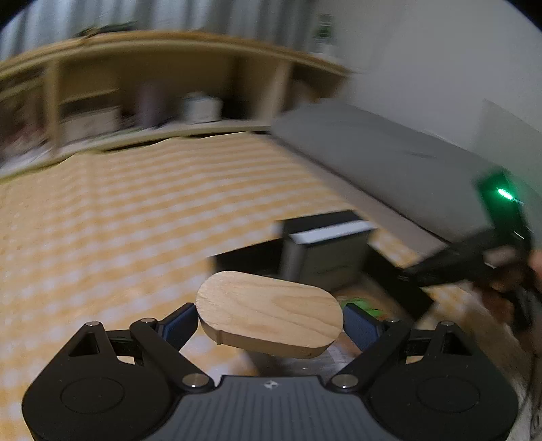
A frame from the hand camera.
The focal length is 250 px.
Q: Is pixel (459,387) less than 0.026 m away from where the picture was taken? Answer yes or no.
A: No.
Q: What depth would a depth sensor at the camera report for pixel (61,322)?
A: 0.203 m.
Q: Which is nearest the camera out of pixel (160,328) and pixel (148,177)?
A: Pixel (160,328).
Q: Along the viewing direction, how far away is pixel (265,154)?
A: 0.630 m.
